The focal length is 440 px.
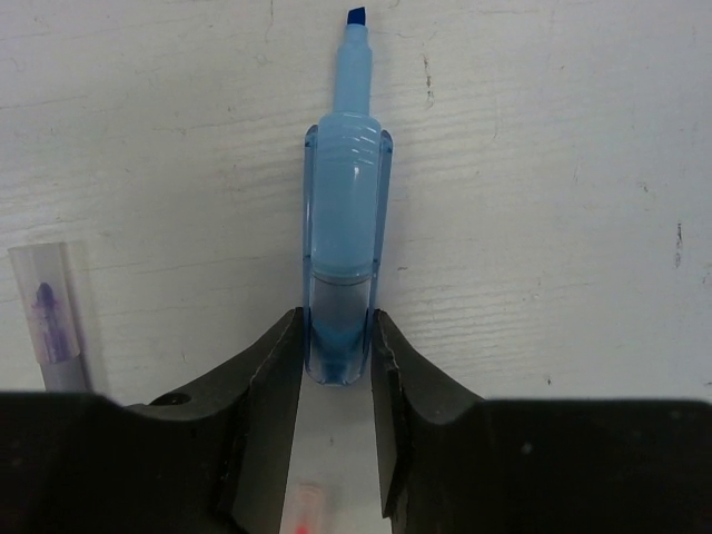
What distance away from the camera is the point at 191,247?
0.473ft

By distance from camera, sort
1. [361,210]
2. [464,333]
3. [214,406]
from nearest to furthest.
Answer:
[214,406] → [361,210] → [464,333]

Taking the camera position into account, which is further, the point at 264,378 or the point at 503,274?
the point at 503,274

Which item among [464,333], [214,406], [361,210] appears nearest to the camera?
[214,406]

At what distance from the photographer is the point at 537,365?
0.513 feet

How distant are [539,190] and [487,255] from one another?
0.027 m

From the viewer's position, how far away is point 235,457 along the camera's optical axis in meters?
0.067

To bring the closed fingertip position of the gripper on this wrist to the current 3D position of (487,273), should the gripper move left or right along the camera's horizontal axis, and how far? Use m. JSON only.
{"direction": "right", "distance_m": 0.051}

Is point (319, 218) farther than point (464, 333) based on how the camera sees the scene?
No

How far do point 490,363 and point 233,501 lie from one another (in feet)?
0.363

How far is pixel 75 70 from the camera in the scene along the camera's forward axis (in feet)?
0.436

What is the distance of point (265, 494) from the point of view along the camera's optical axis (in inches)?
3.52

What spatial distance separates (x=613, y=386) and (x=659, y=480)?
0.150 meters

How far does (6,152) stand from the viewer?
0.137m

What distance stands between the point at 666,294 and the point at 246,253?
0.148 meters

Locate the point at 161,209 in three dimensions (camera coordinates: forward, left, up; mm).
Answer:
(142, 64, 21)

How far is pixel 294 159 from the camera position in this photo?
14.0 cm

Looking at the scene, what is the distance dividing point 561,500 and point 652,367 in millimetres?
161

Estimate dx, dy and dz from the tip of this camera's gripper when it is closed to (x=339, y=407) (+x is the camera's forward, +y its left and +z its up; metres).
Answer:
(0.007, 0.000, -0.032)

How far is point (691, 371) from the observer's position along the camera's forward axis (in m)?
0.159

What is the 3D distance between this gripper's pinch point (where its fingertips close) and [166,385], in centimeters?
6.5

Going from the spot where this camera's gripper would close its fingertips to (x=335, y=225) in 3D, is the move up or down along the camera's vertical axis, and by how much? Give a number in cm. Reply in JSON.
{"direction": "up", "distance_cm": 3.1}

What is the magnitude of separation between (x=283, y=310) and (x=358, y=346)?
2.9cm

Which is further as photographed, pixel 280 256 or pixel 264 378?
pixel 280 256

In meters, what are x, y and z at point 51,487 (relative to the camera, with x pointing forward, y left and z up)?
(0.032, 0.023, -0.016)

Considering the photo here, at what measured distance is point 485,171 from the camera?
14.3 cm

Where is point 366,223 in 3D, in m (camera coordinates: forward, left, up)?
(0.133, -0.003, 0.015)
